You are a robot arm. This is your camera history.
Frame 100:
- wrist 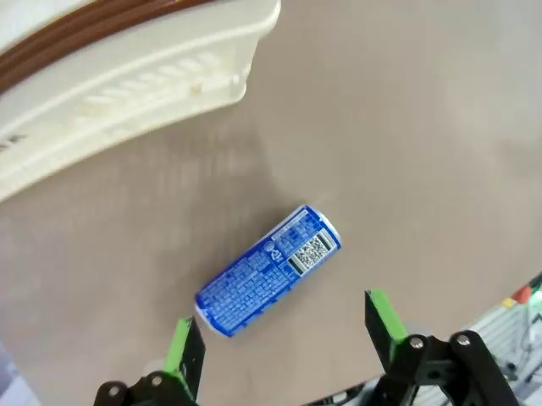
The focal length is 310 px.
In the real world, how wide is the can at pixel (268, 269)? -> Approximately 0.048 m.
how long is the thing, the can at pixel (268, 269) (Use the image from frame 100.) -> Somewhere around 0.131 m.
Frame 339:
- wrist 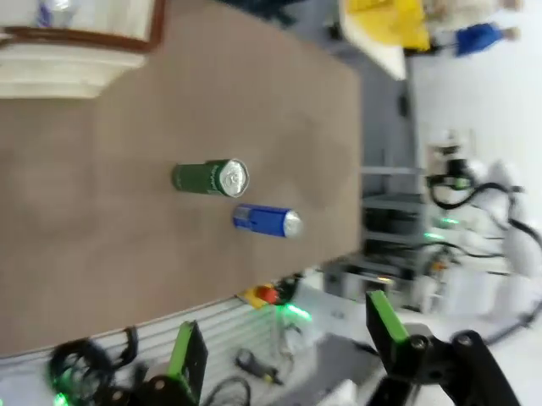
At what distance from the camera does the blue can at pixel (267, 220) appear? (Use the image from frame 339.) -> The camera is 0.555 m from the blue can at pixel (267, 220).
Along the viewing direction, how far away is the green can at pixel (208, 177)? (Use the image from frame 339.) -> The green can at pixel (208, 177) sits about 0.429 m away.
